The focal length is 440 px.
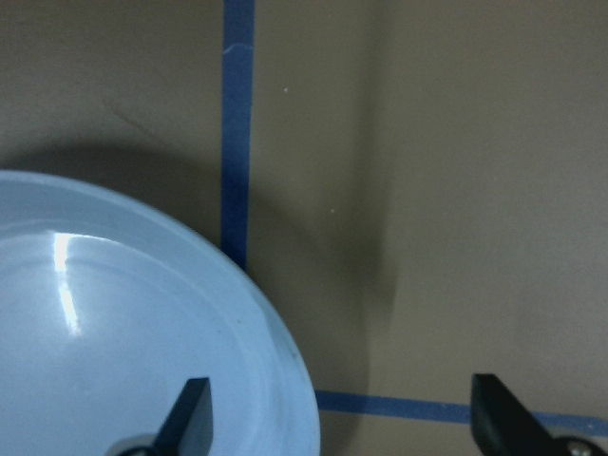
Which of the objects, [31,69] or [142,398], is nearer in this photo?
[31,69]

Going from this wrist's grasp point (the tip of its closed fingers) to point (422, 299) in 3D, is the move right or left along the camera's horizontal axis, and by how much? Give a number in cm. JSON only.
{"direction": "right", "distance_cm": 3.3}

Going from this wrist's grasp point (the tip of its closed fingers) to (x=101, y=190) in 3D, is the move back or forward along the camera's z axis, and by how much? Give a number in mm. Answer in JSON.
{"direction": "back", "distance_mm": 20}

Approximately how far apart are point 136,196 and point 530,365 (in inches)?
6.56

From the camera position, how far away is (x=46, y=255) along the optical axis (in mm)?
165

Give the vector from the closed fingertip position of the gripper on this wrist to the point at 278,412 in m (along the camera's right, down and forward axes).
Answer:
(-0.023, 0.016, 0.017)

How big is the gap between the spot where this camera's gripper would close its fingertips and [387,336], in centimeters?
2.9

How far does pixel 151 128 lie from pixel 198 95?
0.067ft

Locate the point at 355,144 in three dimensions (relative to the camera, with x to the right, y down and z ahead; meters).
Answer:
(0.017, -0.029, 0.152)

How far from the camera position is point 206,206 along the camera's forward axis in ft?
0.528

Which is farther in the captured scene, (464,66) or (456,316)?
(456,316)

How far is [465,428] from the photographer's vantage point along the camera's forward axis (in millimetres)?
187

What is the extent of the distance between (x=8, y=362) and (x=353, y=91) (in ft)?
0.576

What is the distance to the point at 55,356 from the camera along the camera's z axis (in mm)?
180

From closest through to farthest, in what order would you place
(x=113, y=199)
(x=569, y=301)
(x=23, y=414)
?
(x=113, y=199), (x=569, y=301), (x=23, y=414)

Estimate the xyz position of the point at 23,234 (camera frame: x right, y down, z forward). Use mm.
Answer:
(-103, 2, 161)

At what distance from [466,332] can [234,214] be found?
0.101 metres

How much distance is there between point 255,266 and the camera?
16.8cm

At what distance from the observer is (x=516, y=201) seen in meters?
0.155

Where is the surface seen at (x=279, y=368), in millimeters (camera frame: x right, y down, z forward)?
(-10, 52, 167)

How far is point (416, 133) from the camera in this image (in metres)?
0.149

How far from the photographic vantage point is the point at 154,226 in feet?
0.481

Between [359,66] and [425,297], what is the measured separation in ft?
0.288

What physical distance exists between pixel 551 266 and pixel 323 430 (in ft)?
0.376

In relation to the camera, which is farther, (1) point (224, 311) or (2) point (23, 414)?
(2) point (23, 414)

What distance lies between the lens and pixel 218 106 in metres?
0.149

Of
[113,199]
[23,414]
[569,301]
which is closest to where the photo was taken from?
[113,199]
